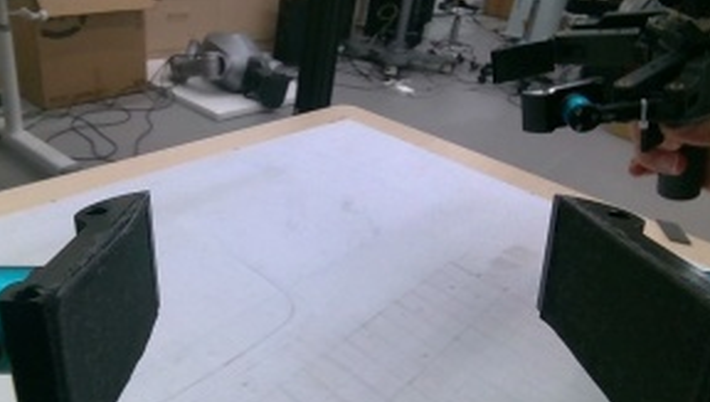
What's the range from the camera to the spot at 205,45?
The distance from the camera to the spot at 205,45 is 268.8 centimetres.

From the camera's viewpoint, is the spot at 538,390 closer in than the spot at 272,171? True or false?
true

So is the spot at 163,65 further from the camera than 200 centimetres, would you say? True or false?
true

Using depth, how far is the spot at 205,45 from the spot at 272,171?
The spot at 205,45 and the spot at 272,171 sit about 238.1 centimetres from each other.

